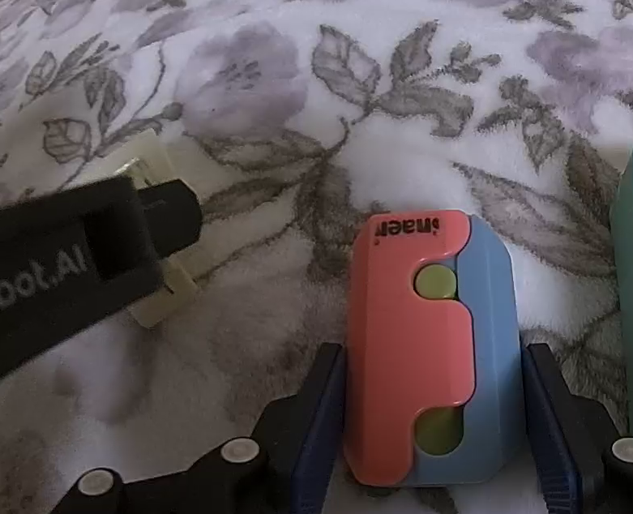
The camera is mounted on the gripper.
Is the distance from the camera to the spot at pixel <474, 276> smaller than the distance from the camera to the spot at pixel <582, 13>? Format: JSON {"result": true}
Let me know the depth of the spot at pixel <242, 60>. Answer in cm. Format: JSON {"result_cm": 21.4}
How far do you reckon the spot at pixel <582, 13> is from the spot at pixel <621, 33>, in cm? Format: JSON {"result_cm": 2.1}
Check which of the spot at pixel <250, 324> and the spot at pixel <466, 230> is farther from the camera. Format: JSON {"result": "spot at pixel <250, 324>"}
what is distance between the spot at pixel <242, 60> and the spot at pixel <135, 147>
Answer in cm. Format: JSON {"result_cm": 8.3}
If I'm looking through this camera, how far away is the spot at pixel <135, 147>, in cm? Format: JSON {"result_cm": 15.5}
